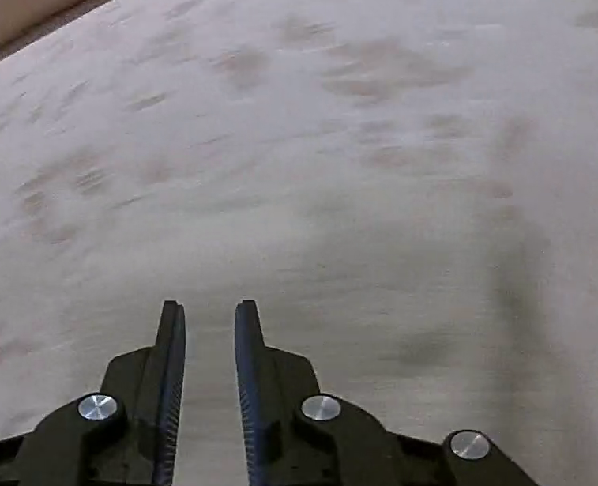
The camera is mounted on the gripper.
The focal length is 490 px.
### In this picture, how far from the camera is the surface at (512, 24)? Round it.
The camera is 37 cm from the surface at (512, 24).

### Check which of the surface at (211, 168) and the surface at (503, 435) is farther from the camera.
That's the surface at (211, 168).

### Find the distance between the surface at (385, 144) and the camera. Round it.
The camera is 35 cm from the surface at (385, 144).

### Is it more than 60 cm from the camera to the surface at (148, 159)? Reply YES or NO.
NO

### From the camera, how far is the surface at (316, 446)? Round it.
Approximately 8 cm.

